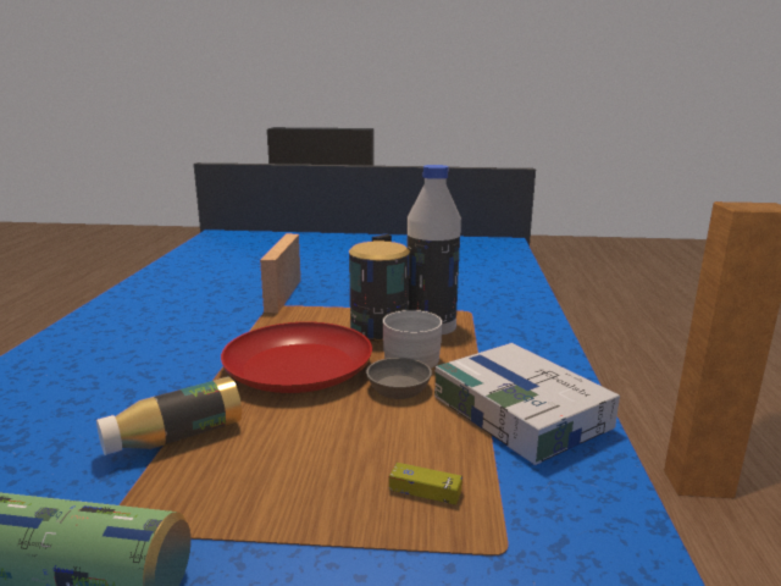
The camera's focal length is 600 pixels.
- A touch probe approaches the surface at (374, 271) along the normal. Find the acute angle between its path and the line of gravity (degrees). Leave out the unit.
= 90
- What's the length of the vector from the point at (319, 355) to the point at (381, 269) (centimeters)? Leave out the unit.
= 12
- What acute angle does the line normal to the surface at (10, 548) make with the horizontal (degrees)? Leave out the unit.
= 34
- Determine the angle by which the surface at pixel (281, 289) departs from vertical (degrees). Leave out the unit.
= 1
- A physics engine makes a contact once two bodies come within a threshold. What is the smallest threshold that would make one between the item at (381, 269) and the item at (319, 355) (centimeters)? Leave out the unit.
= 2
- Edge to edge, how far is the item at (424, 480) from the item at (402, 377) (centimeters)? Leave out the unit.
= 12
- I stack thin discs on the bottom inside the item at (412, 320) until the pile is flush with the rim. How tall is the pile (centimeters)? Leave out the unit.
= 4
